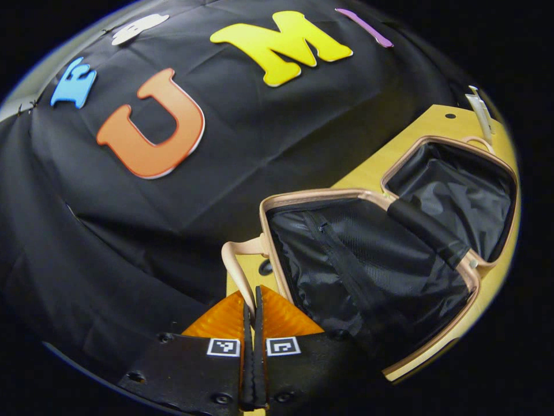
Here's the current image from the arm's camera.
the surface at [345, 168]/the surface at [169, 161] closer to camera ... the surface at [169, 161]
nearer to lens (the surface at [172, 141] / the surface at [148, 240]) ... the surface at [172, 141]
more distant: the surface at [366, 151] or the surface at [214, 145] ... the surface at [366, 151]
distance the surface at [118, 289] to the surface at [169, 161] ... 45.3 centimetres
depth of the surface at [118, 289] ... 32.8 centimetres
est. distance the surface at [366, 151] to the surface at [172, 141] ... 55.4 centimetres
